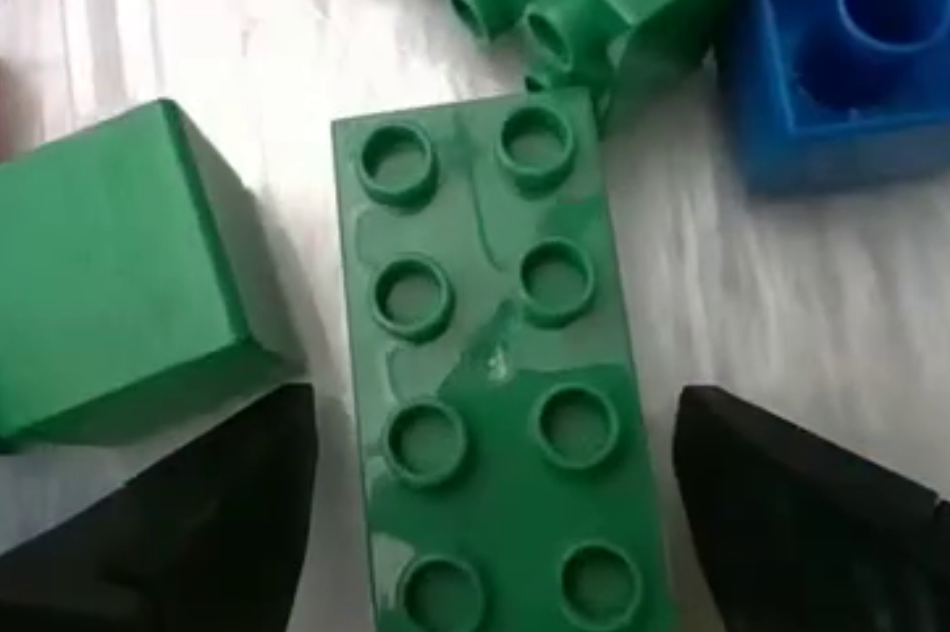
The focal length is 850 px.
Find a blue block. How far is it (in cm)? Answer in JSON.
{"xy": [898, 51], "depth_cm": 9.2}
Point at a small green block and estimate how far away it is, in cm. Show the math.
Pixel: (513, 531)
Opposite edges: (354, 398), (631, 369)
Span in pixels = sqrt((631 - 354)^2 + (398 - 369)^2) = 279 px
Real span: about 3.1 cm
Depth = focal length * real span / span in pixels = 850 * 3.1 / 279 = 9.4 cm
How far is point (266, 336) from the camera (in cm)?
9.7
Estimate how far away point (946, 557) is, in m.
0.063
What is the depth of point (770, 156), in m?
0.101
